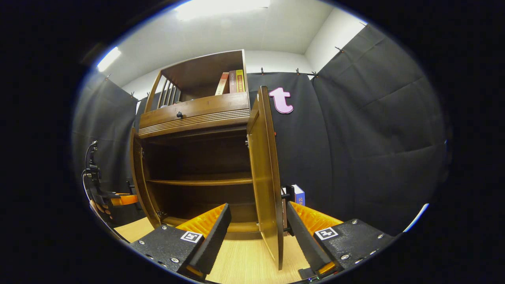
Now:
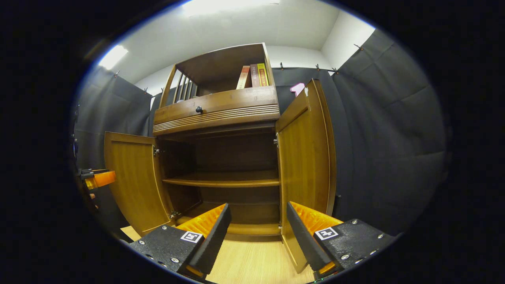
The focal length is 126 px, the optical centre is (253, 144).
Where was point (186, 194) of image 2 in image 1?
[171, 195]
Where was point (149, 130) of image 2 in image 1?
[135, 134]
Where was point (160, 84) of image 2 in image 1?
[146, 89]
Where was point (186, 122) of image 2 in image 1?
[168, 126]
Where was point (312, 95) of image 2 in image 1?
[261, 100]
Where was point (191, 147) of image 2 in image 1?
[174, 150]
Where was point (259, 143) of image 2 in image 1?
[237, 145]
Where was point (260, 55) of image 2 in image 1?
[239, 62]
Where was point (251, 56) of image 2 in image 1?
[231, 63]
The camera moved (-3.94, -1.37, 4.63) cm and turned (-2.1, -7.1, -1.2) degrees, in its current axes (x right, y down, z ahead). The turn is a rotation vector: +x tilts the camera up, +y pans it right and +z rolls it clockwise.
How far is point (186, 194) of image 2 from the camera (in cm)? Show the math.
Same point in image 1: (171, 195)
Lens distortion: too large to triangulate
Depth by eye ≈ 65.9 cm
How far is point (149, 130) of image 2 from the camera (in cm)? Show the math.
Same point in image 1: (135, 134)
Lens distortion: too large to triangulate
Depth by eye ≈ 100.8 cm
